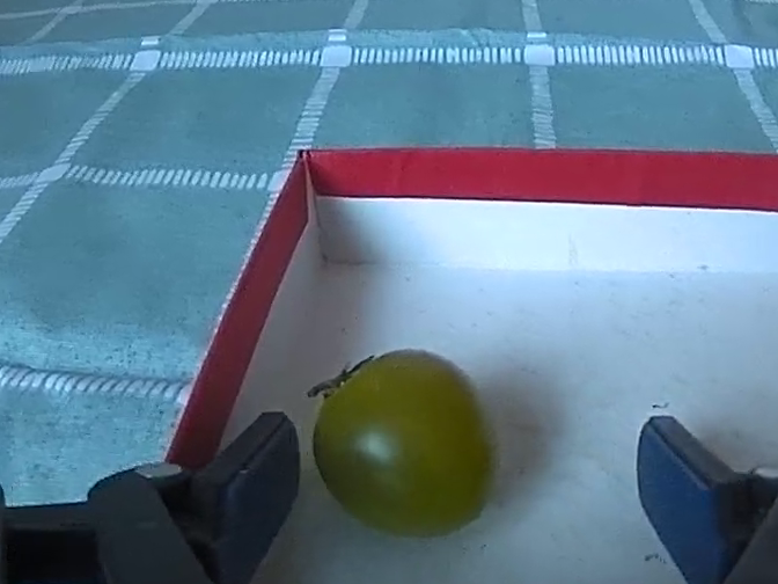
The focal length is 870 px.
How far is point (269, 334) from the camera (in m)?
0.192
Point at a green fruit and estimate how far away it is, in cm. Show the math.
Position in the image: (404, 442)
Opposite edges: (379, 356), (424, 537)
Apparent size = √((424 − 379)² + (537 − 356)²) = 187 px
Real size ≈ 3.5 cm
Depth = focal length × real size ÷ apparent size = 870 × 3.5 ÷ 187 = 16.3 cm
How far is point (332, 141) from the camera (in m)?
0.316
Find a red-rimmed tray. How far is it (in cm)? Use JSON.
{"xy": [726, 179], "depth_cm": 22.9}
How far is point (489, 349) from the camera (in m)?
0.210
